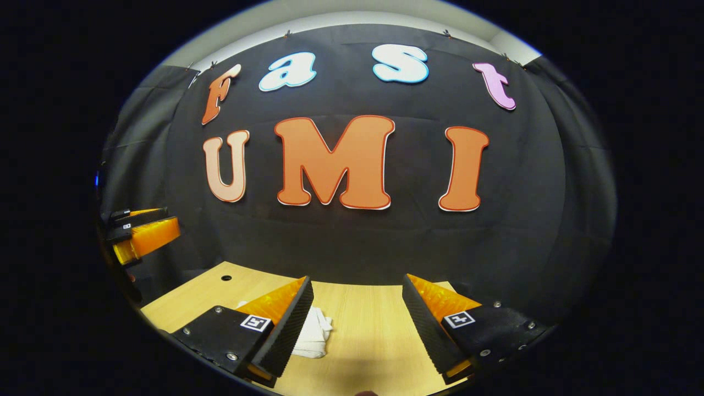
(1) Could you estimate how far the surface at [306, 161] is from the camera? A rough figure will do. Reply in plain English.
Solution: Approximately 0.51 m.
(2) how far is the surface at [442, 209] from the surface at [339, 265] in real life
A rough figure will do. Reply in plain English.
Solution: Looks like 0.43 m.
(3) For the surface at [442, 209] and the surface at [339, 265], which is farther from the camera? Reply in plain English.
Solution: That would be the surface at [339, 265].
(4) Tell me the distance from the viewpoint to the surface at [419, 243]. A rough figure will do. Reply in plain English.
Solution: The surface at [419, 243] sits about 0.57 m away.
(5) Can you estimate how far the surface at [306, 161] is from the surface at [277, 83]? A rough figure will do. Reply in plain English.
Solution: roughly 0.37 m
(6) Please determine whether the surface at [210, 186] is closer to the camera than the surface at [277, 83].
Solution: no
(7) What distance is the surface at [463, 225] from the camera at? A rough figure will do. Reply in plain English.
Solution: Close to 0.53 m.
